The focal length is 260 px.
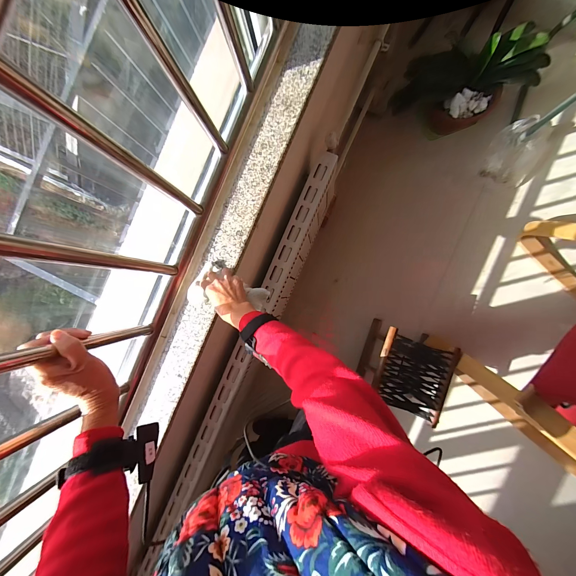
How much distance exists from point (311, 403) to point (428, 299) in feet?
3.692

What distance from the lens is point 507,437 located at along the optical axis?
1132 millimetres

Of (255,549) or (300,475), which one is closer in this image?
(255,549)

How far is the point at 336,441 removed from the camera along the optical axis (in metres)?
0.251

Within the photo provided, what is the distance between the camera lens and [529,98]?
1.360m

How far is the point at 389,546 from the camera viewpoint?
0.140m

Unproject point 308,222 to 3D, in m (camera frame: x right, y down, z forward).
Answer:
(0.065, -0.203, 0.816)

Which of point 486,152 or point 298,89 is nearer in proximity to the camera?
point 298,89

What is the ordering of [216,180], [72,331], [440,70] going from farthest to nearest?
[440,70], [216,180], [72,331]

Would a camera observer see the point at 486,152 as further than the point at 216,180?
Yes

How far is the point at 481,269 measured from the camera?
1.136 m

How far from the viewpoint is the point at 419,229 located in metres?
1.288

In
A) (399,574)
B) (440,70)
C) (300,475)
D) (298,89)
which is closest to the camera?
(399,574)

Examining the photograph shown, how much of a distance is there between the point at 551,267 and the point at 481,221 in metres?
0.330

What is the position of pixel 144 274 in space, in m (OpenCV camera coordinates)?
(-0.415, -0.040, 0.757)

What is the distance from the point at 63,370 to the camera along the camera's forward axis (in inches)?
12.45

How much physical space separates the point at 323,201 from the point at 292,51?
381 mm

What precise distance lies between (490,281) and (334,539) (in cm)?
129.6

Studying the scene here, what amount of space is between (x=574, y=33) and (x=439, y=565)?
1.959 metres

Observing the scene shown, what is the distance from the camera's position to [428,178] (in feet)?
4.116

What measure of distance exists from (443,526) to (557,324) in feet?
4.539

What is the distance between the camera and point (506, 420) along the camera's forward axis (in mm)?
1093

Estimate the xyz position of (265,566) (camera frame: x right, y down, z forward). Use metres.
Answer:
(-0.014, 0.179, 0.169)
